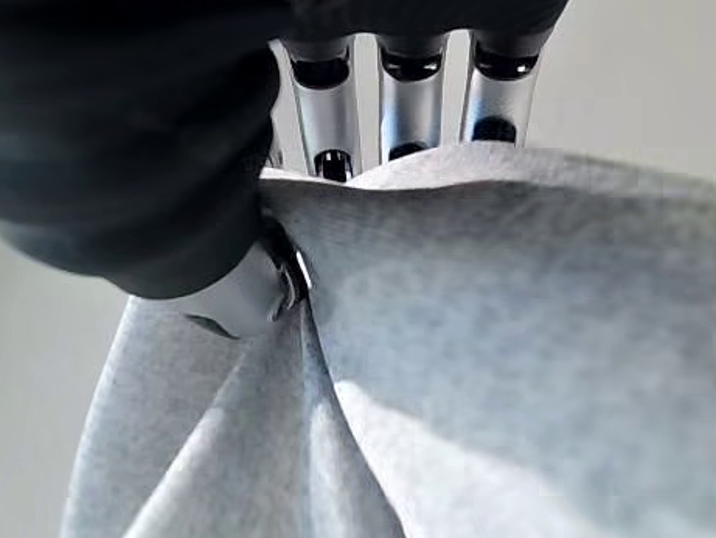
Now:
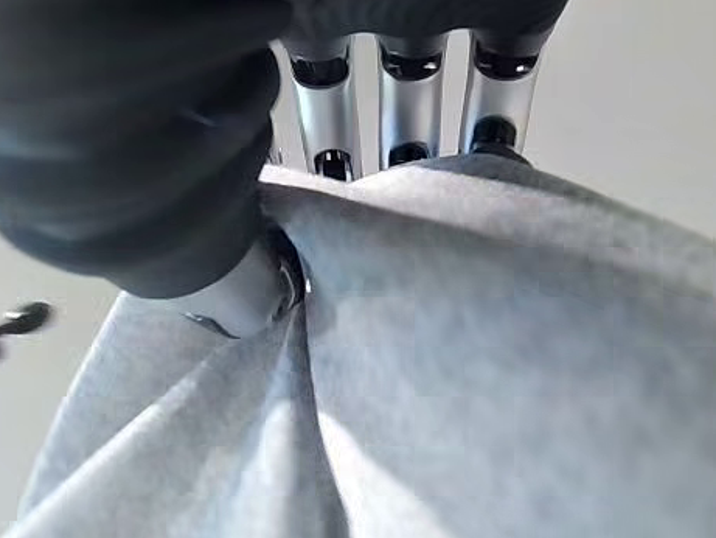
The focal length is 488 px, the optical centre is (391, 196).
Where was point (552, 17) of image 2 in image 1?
on the gripper
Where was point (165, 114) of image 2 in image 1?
on the gripper
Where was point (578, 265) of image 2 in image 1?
moved
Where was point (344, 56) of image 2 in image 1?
on the gripper
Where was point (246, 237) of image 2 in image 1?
on the gripper
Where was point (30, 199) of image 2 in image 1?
on the gripper
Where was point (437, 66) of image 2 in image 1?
on the gripper
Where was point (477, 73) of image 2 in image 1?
on the gripper
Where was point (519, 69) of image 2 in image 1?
on the gripper
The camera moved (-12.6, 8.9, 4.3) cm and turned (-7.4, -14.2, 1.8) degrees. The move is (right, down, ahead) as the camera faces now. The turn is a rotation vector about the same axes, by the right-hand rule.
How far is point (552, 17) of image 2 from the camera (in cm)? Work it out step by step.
In image 1: it moves with the camera, so can't triangulate
Estimated depth ≈ 9.8 cm
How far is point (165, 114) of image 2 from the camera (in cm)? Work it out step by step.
In image 1: it moves with the camera, so can't triangulate
Estimated depth ≈ 6.5 cm
